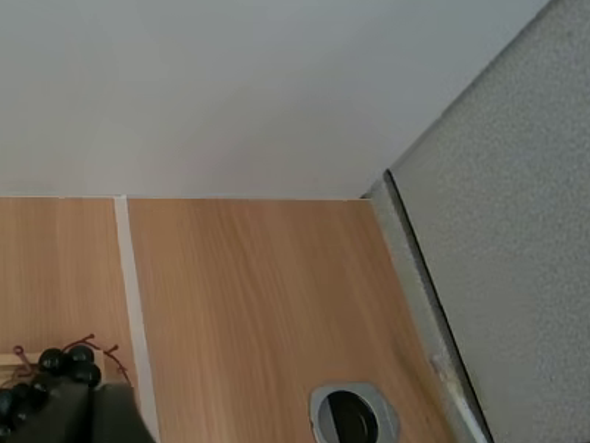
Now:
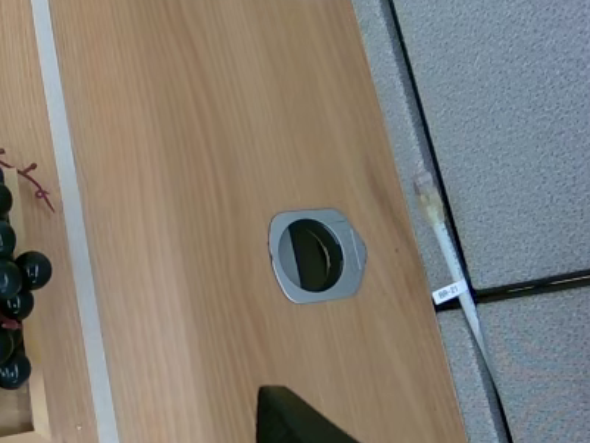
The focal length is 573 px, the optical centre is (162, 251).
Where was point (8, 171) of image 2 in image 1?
[96, 352]
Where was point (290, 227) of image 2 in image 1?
[329, 398]
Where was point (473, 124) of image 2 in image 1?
[479, 311]
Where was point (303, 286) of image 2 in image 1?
out of view
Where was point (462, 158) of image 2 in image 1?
[475, 339]
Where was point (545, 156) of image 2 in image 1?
[540, 341]
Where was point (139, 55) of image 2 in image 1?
[198, 256]
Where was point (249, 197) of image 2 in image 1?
[291, 372]
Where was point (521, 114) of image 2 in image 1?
[516, 305]
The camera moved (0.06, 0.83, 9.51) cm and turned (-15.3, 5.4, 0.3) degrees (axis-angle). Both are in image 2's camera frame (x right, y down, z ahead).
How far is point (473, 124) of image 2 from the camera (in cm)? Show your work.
In image 1: (479, 311)
Lens distortion: small
Corrected for the turn = (479, 311) rotated by (15.3, -5.4, -0.3) degrees = (414, 156)
Shift in x = 414 - 473 = -59 px
Pixels from centre = 414 - 162 = 252 px
Depth = (focal length * move right - pixels from centre * move ahead) / shift = (573 * 0.06 - 252 * 9.51) / (-59) = (34.38 - 2396.52) / (-59) = -2362.14 / (-59) = 40.0 cm
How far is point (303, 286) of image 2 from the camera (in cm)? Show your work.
In image 1: out of view, so can't triangulate
Depth: about 41.5 cm
